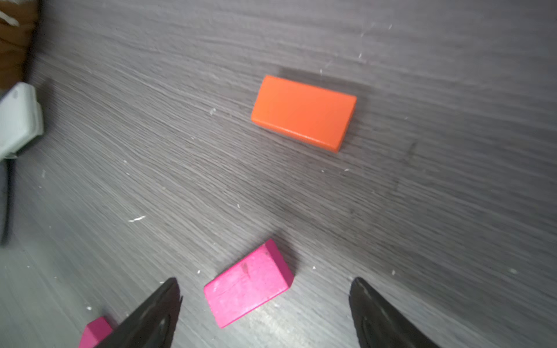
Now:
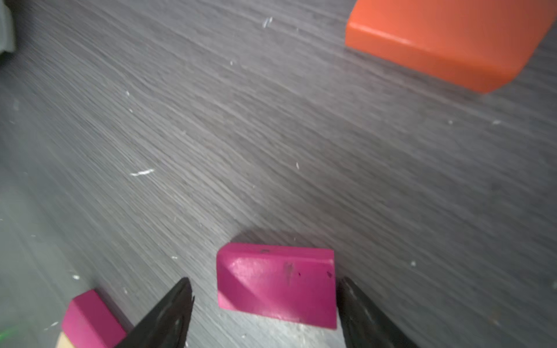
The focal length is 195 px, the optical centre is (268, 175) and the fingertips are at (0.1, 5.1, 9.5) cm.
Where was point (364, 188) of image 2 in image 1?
[279, 218]
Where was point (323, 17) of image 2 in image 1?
[245, 107]
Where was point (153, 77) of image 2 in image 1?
[142, 149]
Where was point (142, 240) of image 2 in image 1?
[138, 272]
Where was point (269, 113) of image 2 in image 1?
[218, 171]
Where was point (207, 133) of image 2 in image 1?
[179, 187]
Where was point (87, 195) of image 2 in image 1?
[97, 240]
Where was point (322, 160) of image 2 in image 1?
[252, 201]
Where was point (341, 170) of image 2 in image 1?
[265, 207]
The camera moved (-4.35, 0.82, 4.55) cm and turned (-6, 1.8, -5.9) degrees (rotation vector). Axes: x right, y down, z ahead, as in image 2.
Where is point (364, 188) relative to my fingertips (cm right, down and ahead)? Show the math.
Match in image 1: (279, 218)
Lens distortion: small
Without the rotation = (279, 218) rotated by (6, -1.8, 5.9) degrees = (269, 198)
Disparity in x = 269 - 364 = -95 px
Pixels from centre = 269 - 268 = 1 px
Depth = (focal length * move right - pixels from centre * move ahead) / disparity = (195 * (-4.35) - 1 * 4.55) / (-95) = (-848.25 - 4.55) / (-95) = -852.8 / (-95) = 9.0 cm
Right of the camera = (x - centre x) * depth / focal length = (364 - 268) * 9.0 / 195 = 4.4 cm
Down from the camera = (y - centre y) * depth / focal length = (188 - 175) * 9.0 / 195 = 0.6 cm
Offset = (right, down, depth) - fingertips = (4.4, 0.6, 9.0) - (0.1, 5.1, 9.5) = (4.3, -4.5, -0.5) cm
Between the fingers? no
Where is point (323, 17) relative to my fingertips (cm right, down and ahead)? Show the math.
Match in image 1: (245, 107)
Lens distortion: small
Without the rotation = (245, 107) rotated by (6, -1.8, 5.9) degrees = (246, 80)
Disparity in x = 246 - 323 = -77 px
Pixels from centre = 246 - 268 = -22 px
Depth = (focal length * move right - pixels from centre * move ahead) / disparity = (195 * (-4.35) - (-22) * 4.55) / (-77) = (-848.25 - (-100.1)) / (-77) = -748.15 / (-77) = 9.7 cm
Right of the camera ~ 2.7 cm
Down from the camera ~ -7.3 cm
Offset = (right, down, depth) - fingertips = (2.7, -7.3, 9.7) - (0.1, 5.1, 9.5) = (2.6, -12.4, 0.2) cm
Between the fingers? no
